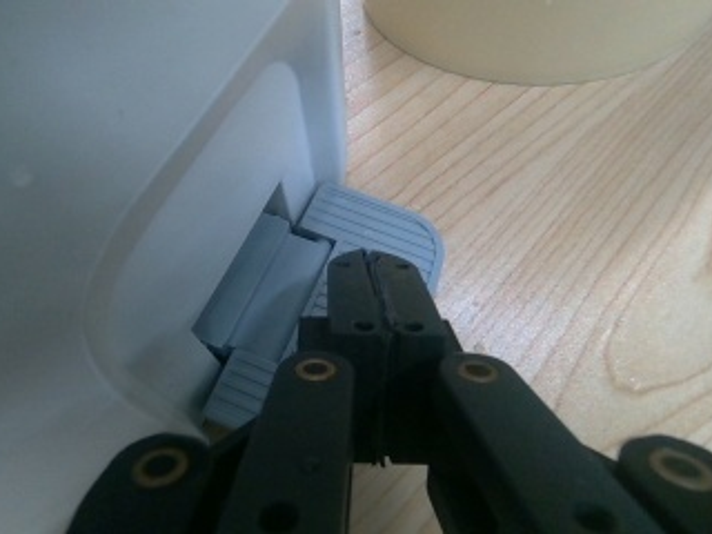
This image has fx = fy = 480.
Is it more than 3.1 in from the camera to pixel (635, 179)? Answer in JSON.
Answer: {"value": true}
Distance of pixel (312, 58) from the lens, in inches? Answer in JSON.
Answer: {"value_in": 3.9}
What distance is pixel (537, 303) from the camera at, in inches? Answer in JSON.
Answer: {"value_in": 5.1}
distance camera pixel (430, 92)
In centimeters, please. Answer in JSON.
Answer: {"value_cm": 17.1}
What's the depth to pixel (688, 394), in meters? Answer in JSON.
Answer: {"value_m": 0.116}
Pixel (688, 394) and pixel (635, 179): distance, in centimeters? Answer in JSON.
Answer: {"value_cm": 6.3}
